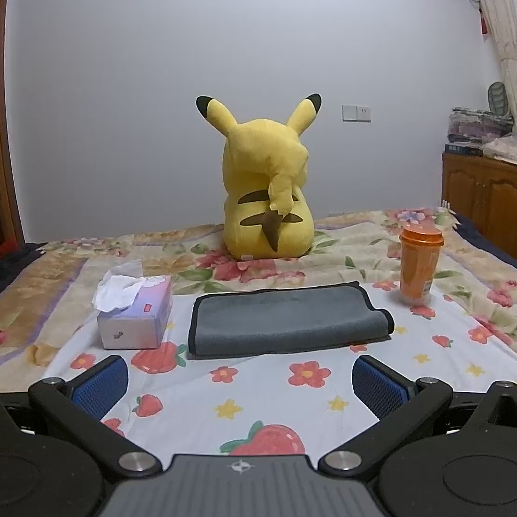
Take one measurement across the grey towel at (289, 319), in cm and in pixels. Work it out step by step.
True size: about 29.8 cm
Endpoints: (190, 327), (388, 312)
Size in the image = sqrt((388 - 190)^2 + (327 - 312)^2) = 199 px
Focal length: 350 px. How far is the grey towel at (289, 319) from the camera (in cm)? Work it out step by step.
Depth = focal length * true size / size in the image = 350 * 29.8 / 199 = 52.4 cm
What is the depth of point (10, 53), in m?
1.36
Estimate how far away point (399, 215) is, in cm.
115.6
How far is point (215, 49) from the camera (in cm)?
152.0
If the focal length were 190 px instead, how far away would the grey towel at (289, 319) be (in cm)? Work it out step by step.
Depth = focal length * true size / size in the image = 190 * 29.8 / 199 = 28.5 cm
